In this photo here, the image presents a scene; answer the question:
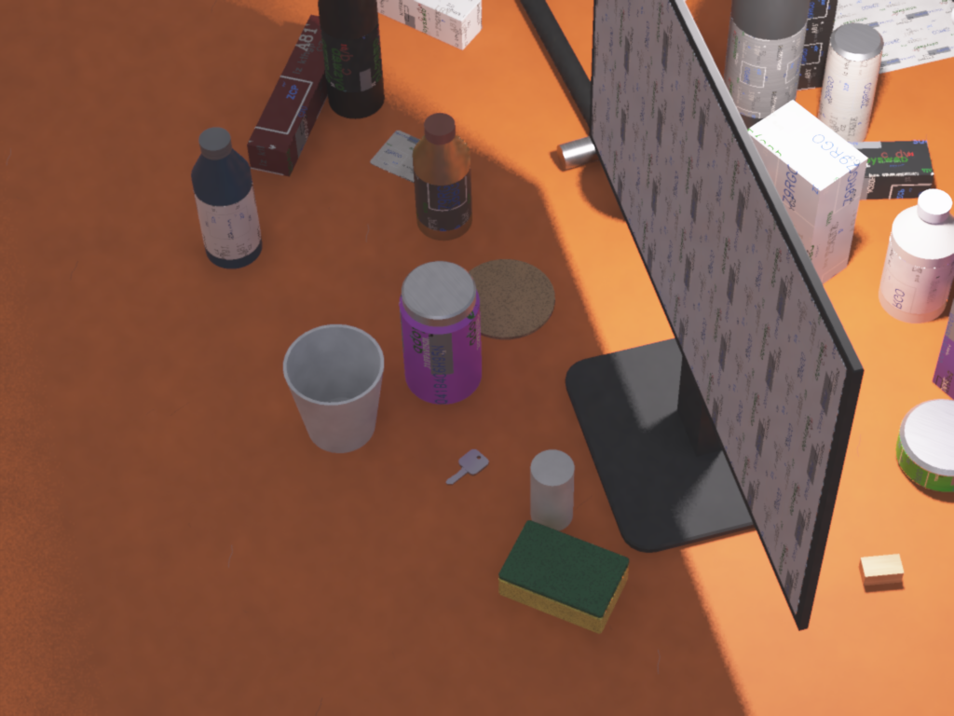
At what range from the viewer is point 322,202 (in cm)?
209.2

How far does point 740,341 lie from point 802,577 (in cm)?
19.0

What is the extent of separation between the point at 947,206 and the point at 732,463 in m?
0.36

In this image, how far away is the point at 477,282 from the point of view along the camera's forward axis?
6.626 feet

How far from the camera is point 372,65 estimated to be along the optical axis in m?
2.11

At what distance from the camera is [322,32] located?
2082 millimetres

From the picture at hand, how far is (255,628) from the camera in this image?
179.5 cm

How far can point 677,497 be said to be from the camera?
6.091 ft

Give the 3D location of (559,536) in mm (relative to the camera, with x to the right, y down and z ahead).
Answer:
(73, 157, 1806)

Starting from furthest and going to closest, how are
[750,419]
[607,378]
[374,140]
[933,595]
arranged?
[374,140], [607,378], [933,595], [750,419]

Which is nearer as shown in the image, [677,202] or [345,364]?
[677,202]

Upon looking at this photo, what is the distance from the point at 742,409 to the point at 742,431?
0.02 meters

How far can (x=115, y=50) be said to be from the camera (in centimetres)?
223.0

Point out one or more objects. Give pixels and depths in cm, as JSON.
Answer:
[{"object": "cup", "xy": [334, 378], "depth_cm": 192.0}, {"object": "bottle", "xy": [919, 260], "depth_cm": 190.9}]

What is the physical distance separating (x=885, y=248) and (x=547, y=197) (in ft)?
1.12

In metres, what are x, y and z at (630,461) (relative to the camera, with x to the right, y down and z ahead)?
(0.141, 0.094, 1.881)

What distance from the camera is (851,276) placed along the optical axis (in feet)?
6.62

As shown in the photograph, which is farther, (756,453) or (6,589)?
(6,589)
